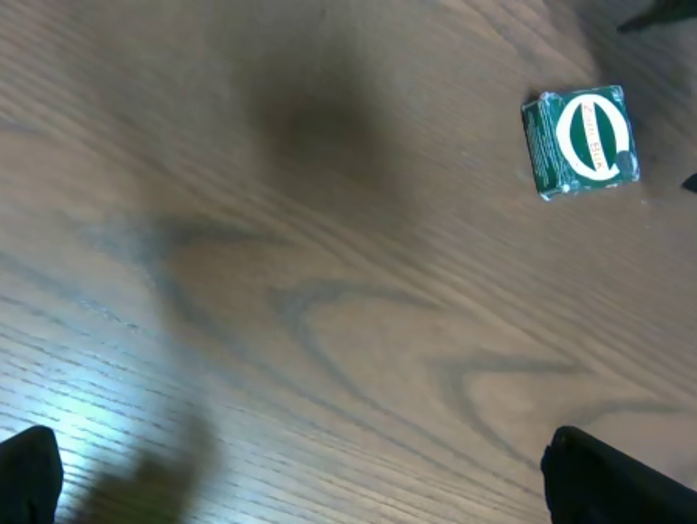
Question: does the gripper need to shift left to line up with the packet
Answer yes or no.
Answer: no

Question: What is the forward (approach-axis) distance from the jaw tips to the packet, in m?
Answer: I'd say 0.25 metres.

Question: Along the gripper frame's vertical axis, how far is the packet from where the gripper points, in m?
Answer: Roughly 0.01 metres up.

